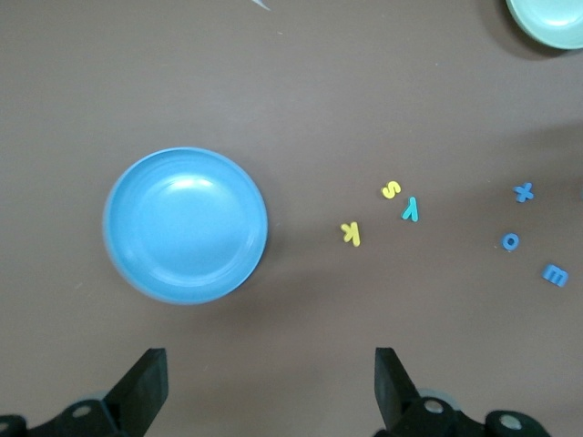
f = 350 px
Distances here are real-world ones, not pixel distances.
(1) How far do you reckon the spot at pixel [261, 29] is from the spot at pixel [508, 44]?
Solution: 33.9 centimetres.
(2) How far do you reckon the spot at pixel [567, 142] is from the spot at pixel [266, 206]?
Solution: 44.9 centimetres.
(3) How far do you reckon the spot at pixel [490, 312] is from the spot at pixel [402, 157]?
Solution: 27.8 centimetres.
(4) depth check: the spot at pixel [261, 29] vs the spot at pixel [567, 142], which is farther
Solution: The spot at pixel [567, 142].
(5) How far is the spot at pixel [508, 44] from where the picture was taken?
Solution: 48.2 centimetres.
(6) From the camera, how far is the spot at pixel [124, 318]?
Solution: 46.7 centimetres.
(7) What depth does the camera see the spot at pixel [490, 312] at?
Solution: 53.5 centimetres.
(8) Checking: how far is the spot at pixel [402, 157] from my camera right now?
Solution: 48.6 centimetres.
